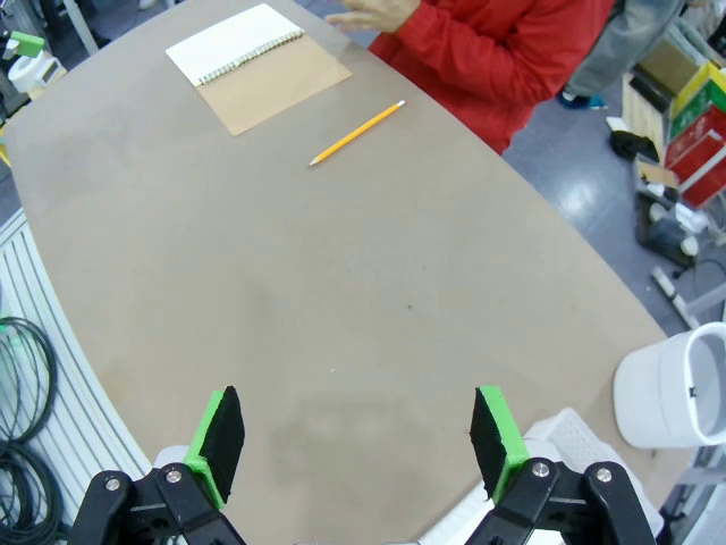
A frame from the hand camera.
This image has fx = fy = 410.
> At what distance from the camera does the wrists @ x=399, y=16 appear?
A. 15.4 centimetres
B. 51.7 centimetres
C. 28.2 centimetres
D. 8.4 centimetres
B
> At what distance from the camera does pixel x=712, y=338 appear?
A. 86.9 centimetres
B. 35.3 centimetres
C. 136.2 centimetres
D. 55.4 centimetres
B
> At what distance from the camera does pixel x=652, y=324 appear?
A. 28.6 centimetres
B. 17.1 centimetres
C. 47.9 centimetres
C
